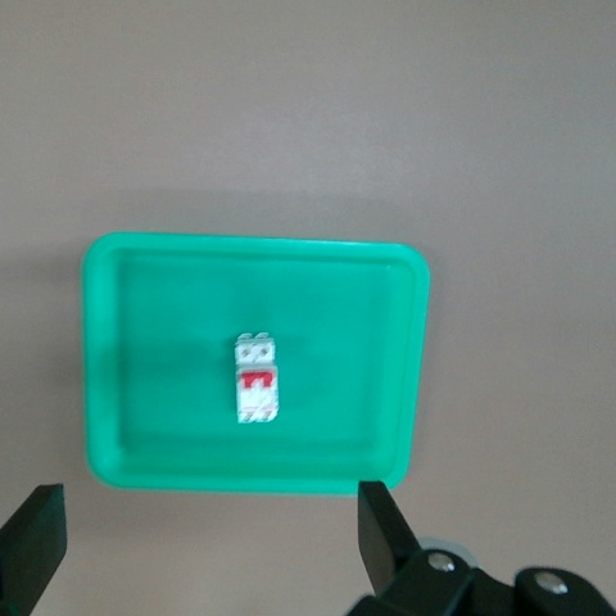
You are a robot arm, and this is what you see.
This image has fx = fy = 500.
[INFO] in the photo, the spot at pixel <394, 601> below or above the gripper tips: Below.
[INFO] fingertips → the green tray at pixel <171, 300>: 35.3 centimetres.
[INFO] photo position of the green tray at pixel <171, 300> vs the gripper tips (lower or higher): Higher.
